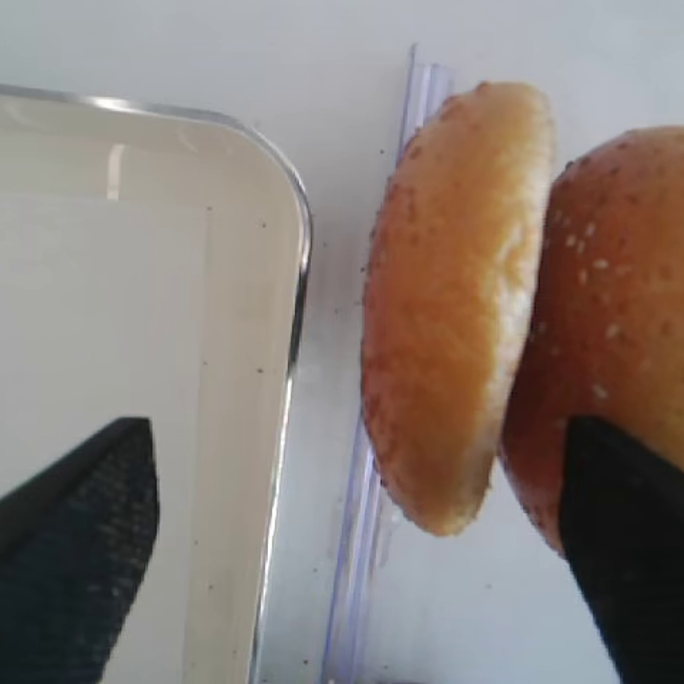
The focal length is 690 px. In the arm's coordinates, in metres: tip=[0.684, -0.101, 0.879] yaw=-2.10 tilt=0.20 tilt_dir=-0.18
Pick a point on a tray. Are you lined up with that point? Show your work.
Tray: pixel (106, 250)
Where the gripper would land: (361, 447)
Gap right in the picture ≈ -0.078 m
Gap up in the picture ≈ 0.028 m
Picture right, in the arm's axes = (cos(yaw), sin(yaw)) = (cos(-2.10), sin(-2.10)) = (-0.505, -0.863)
Picture up, in the arm's axes = (-sin(yaw), cos(yaw)) = (0.863, -0.505)
Move = gap right × picture right + gap up × picture up = -0.078 × (-0.505, -0.863) + 0.028 × (0.863, -0.505) = (0.064, 0.053) m
New position = tip + move = (0.684, -0.101) + (0.064, 0.053) = (0.748, -0.048) m
Length of the move = √(0.064² + 0.053²) = 0.083 m
Lined up (within 0.02 m)? 0.083 ≥ 0.02, so no
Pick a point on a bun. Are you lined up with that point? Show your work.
Bun: pixel (458, 235)
Where the gripper would land: (361, 447)
Gap right in the picture ≈ 0.016 m
Gap up in the picture ≈ 0.040 m
Picture right, in the arm's axes = (cos(yaw), sin(yaw)) = (cos(-2.10), sin(-2.10)) = (-0.505, -0.863)
Picture up, in the arm's axes = (-sin(yaw), cos(yaw)) = (0.863, -0.505)
Move = gap right × picture right + gap up × picture up = 0.016 × (-0.505, -0.863) + 0.040 × (0.863, -0.505) = (0.026, -0.034) m
New position = tip + move = (0.684, -0.101) + (0.026, -0.034) = (0.710, -0.135) m
Length of the move = √(0.026² + (-0.034)²) = 0.043 m
Lined up (within 0.02 m)? 0.043 ≥ 0.02, so no
